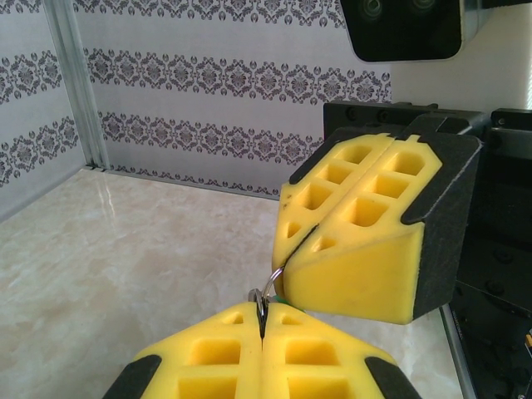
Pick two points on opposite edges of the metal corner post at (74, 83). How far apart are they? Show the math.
Physical span ≈ 4.9 cm
Endpoints: (65, 86), (89, 81)
Span in the image = √((89 − 65)² + (86 − 81)²) = 25 px
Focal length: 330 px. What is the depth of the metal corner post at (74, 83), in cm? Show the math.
Distance from the camera = focal length × physical span ÷ span in the image = 330 × 4.9 ÷ 25 = 64.7 cm
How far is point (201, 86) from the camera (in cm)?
65.4
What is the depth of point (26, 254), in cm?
49.0
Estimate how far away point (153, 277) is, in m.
0.464
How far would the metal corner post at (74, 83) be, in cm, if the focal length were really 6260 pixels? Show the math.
Distance from the camera = focal length × physical span ÷ span in the image = 6260 × 4.9 ÷ 25 = 1227.0 cm
